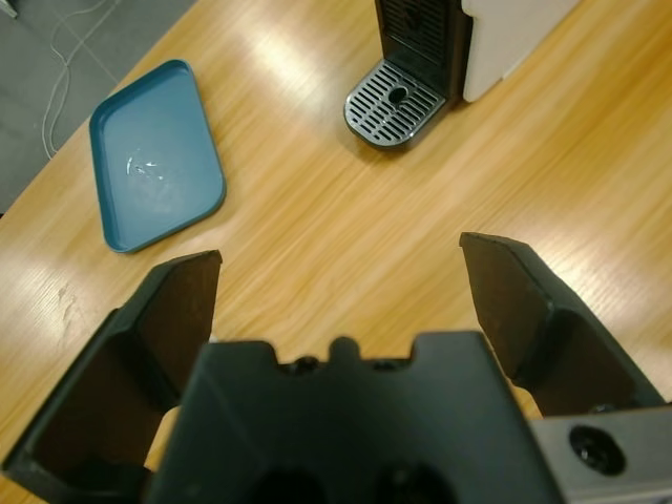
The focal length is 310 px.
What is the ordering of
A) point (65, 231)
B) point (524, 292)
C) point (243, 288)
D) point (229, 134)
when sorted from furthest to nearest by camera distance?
point (65, 231) > point (229, 134) > point (243, 288) > point (524, 292)

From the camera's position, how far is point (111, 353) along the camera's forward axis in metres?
0.070

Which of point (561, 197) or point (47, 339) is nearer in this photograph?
point (561, 197)

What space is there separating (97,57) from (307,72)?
2.150m

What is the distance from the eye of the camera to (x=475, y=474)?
0.129 ft

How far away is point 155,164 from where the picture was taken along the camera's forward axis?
15.53 inches

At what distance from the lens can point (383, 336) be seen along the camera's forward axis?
0.939ft

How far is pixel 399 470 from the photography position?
0.040 meters

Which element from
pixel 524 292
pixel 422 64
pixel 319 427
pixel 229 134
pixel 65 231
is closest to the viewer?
pixel 319 427

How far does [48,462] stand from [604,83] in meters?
0.427

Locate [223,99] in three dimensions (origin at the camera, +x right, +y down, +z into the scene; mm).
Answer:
(-150, -217, 391)

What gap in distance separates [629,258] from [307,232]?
0.931 feet

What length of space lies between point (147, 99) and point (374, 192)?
351mm

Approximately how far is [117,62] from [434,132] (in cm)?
213.3

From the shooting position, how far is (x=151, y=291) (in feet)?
0.270

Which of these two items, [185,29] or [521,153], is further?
[185,29]

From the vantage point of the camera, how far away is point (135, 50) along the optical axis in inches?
64.46

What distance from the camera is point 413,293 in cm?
28.8

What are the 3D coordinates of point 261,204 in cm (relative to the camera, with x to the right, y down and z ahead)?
(-9.0, -7.6, 34.7)

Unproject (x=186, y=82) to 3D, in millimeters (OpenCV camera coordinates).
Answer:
(-206, -250, 409)

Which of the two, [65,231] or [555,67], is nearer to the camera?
[555,67]

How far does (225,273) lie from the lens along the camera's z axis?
1.119 ft

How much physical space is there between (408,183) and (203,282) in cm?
25.0
